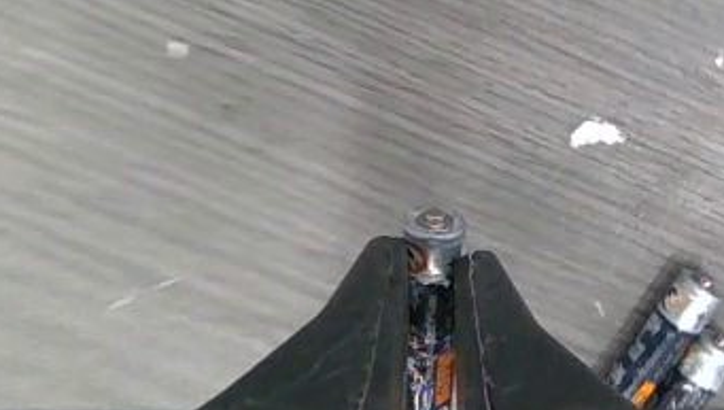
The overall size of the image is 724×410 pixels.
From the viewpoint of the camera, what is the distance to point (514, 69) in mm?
175

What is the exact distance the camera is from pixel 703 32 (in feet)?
0.553

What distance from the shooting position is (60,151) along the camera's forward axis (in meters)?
0.191

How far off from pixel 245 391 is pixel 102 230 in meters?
0.115

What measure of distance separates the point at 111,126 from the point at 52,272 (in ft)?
0.117

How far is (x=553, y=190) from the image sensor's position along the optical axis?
182 millimetres

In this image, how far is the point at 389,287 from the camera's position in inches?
4.80

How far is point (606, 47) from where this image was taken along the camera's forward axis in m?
0.172

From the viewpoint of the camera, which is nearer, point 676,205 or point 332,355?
point 332,355

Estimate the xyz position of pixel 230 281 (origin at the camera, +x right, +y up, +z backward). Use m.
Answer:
(-0.027, -0.016, -0.197)

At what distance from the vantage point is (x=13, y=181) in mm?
194

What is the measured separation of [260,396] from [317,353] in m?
0.012

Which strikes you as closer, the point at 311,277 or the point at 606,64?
the point at 606,64

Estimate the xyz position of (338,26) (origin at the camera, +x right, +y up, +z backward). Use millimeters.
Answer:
(-4, 34, -176)

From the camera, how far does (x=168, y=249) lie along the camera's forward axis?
19.6cm

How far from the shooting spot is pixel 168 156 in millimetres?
189

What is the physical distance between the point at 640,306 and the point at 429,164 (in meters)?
0.054

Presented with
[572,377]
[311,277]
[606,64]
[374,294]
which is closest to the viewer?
[572,377]

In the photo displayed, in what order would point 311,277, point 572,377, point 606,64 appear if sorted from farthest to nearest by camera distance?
point 311,277, point 606,64, point 572,377

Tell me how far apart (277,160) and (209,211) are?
0.018 meters

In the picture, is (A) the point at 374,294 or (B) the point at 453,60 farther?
(B) the point at 453,60

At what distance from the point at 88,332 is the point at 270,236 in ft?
0.152

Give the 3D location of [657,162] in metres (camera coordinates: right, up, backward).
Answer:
(0.059, 0.008, -0.178)
